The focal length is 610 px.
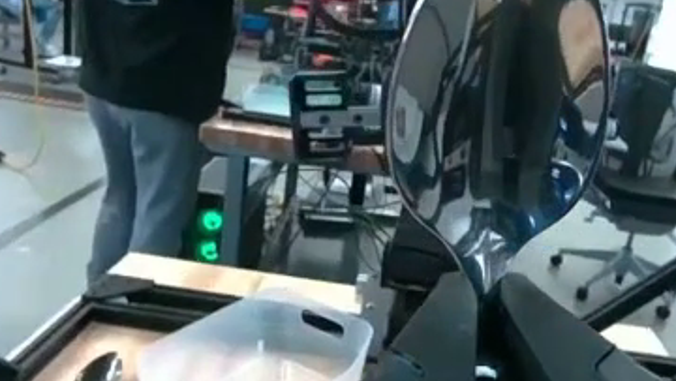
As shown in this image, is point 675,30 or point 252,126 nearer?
point 252,126

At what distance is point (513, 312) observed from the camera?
0.275 ft

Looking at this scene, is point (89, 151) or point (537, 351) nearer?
point (537, 351)

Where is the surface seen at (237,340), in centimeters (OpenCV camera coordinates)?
(-10.7, 16.4, 68.4)

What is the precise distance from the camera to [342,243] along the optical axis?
288.4 cm

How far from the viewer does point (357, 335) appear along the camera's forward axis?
647 millimetres

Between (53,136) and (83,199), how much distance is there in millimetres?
1202

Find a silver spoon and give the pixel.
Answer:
[496,89]

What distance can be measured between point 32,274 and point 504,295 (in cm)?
288.3

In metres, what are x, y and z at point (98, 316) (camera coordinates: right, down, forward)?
(-0.269, 0.144, 0.736)

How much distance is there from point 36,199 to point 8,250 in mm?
630

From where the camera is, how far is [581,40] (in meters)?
0.106

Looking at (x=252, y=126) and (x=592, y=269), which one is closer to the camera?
(x=252, y=126)

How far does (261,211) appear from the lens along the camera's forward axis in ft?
7.242

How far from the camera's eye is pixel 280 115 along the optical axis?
6.057 ft

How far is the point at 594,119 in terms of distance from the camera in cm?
10.7

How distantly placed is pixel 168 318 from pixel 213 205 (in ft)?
4.955

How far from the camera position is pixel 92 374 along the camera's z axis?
630 mm
